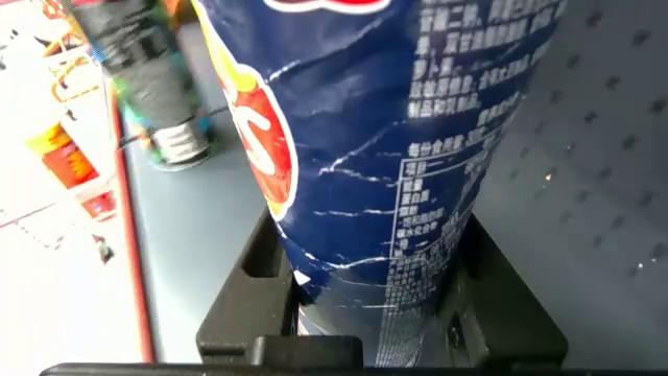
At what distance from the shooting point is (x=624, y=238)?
0.22m

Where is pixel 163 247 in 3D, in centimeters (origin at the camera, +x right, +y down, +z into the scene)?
(-12.4, 4.0, 24.9)

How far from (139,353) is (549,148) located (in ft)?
0.97

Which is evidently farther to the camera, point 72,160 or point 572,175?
point 72,160

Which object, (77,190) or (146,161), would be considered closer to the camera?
(146,161)

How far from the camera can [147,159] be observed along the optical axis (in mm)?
317

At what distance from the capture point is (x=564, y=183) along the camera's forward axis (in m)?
0.24

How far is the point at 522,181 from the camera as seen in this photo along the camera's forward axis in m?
0.27

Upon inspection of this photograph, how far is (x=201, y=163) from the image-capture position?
306mm

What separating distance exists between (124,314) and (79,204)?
517 mm

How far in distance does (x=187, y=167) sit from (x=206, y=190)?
36 mm

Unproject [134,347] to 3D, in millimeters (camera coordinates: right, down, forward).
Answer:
(-119, 93, 204)

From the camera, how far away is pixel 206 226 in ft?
0.86

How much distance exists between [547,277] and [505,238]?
0.04 metres

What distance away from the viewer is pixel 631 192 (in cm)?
20.4

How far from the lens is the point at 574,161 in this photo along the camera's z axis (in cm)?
22.9

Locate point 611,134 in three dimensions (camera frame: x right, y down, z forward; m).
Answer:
(0.162, -0.034, 0.202)

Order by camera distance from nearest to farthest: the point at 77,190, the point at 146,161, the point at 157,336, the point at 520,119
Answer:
the point at 157,336
the point at 520,119
the point at 146,161
the point at 77,190

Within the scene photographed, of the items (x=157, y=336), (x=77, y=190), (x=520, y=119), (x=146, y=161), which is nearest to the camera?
(x=157, y=336)

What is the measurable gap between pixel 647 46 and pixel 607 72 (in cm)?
2.1

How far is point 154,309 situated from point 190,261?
1.44 inches

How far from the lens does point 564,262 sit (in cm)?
23.4

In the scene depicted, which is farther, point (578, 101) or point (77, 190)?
point (77, 190)
